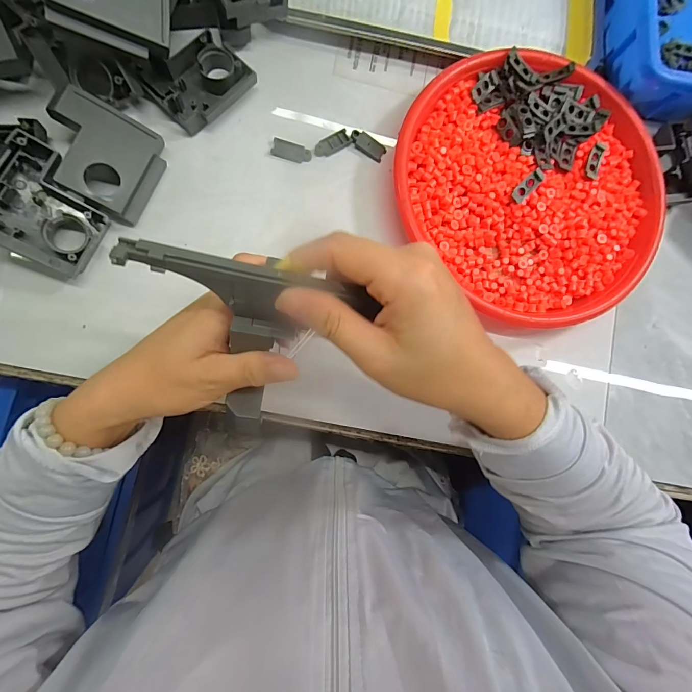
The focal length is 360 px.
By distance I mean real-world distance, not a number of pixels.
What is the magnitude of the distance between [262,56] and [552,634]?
0.489 meters

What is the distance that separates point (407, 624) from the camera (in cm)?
17.7

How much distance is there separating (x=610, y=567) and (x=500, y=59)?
0.411 metres

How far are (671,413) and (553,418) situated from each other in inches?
10.46

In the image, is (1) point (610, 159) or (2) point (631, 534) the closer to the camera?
(2) point (631, 534)

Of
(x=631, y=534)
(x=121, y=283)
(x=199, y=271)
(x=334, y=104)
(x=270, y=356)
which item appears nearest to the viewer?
(x=199, y=271)

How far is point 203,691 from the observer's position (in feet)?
0.513

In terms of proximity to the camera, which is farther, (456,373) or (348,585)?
(348,585)

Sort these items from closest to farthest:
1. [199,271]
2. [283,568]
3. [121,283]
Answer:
1. [199,271]
2. [283,568]
3. [121,283]

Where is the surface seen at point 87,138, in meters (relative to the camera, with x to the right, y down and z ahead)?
(-0.197, -0.158, 0.277)

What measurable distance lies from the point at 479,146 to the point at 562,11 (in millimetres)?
193

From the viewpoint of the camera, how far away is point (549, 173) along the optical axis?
1.123 feet

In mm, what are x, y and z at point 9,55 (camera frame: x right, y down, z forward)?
(-246, -213, 265)

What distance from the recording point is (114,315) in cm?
30.5

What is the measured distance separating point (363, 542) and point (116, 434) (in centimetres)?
16.5

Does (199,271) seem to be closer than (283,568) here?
Yes

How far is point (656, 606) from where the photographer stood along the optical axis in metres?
0.194

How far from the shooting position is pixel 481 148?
33.7cm

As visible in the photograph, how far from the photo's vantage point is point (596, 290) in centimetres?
33.9

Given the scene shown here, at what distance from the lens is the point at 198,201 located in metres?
0.320

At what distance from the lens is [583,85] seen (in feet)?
1.128

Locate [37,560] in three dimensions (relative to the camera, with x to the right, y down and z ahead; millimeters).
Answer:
(-196, 136, 230)

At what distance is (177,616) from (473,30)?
1.756 ft
